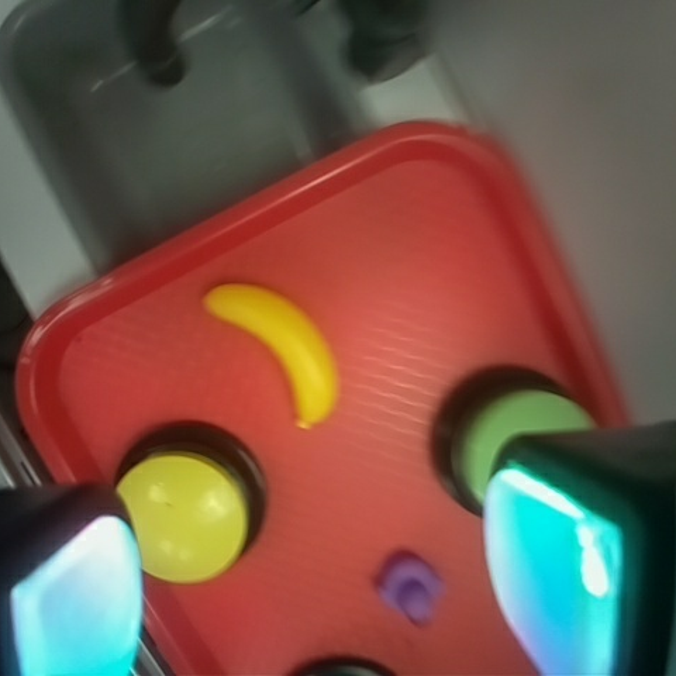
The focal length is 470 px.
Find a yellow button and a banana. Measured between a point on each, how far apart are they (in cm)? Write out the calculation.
Yellow button: at (185, 517), depth ~ 23.1 cm
Banana: at (282, 348), depth ~ 24.4 cm
Gap in the image plane ~ 9.8 cm
Depth gap = 24.4 - 23.1 = 1.3 cm
Straight-line distance = sqrt(gap in the image plane**2 + depth gap**2) = sqrt(9.8**2 + 1.3**2) = 9.9 cm
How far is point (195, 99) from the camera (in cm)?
25.1
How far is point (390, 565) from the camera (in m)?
0.27
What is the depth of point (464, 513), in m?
0.27
